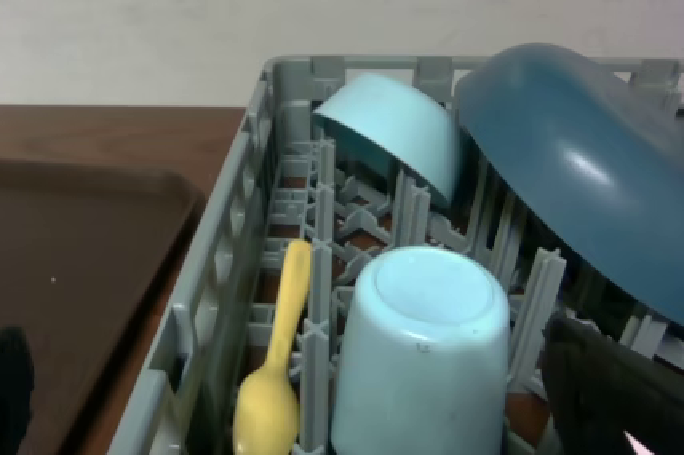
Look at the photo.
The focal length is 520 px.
which direction should the robot hand go, and how much, to face the spoon straight on
Measure in metres. Answer in a sentence. -> Relative to where the gripper currently aims, the spoon lies 0.005 metres to the left and 0.131 metres down.
Tell me whether the cup at (417, 417) is above or below the gripper axis in the wrist view, and how far. Measure in metres. Answer in a sentence. -> The gripper's vertical error to the cup at (417, 417), expressed in its own frame, is 0.086 metres down.
Along the approach vector, what's the offset from the TCP to the spoon? Measure in metres. Answer in a sentence. -> The forward distance from the fingertips along the approach axis to the spoon is 0.096 metres.
The cup at (417, 417) right of the gripper? -> Yes.
Find the depth of the cup at (417, 417). Measure in metres. Answer in a sentence. -> In this image, the depth of the cup at (417, 417) is roughly 0.187 metres.
